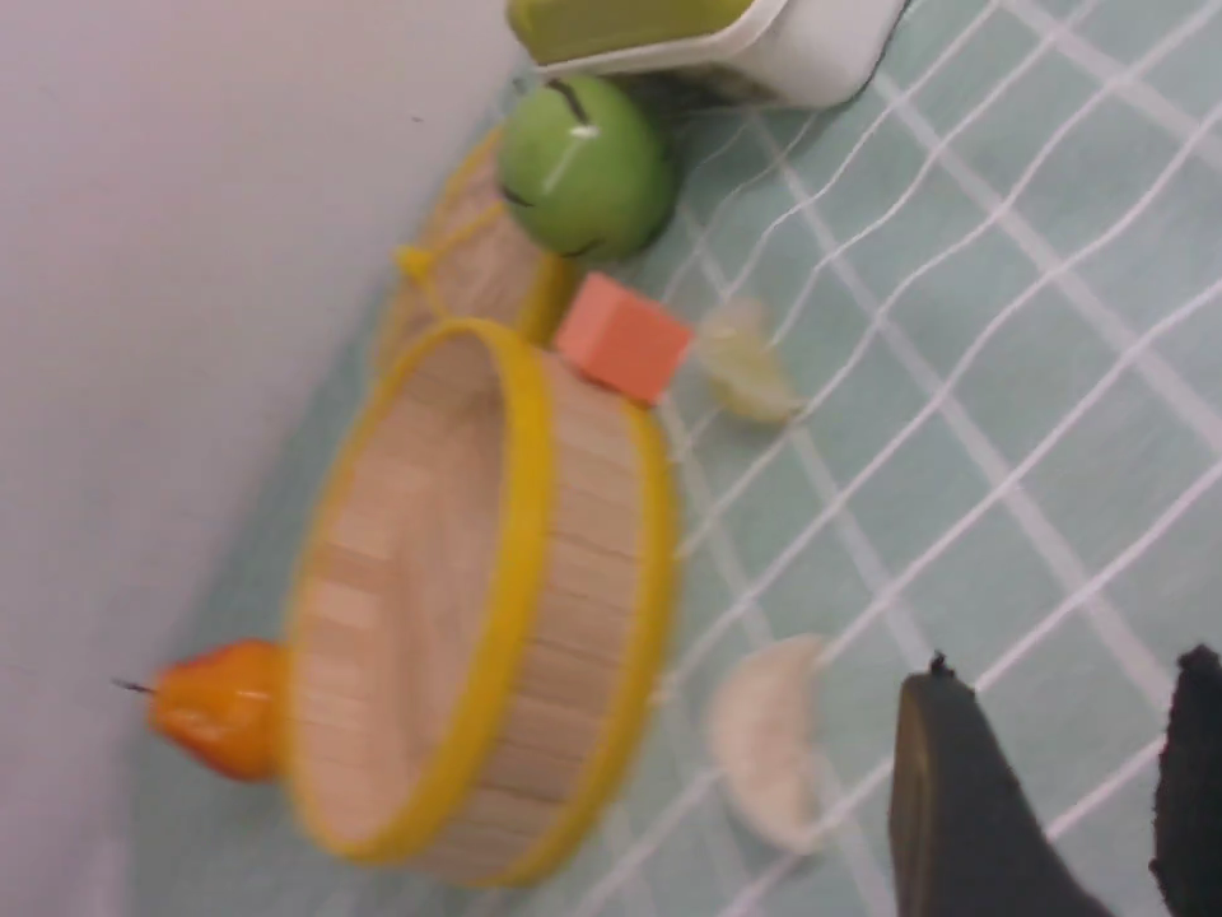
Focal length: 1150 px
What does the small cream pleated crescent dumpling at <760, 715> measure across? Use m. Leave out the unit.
0.029
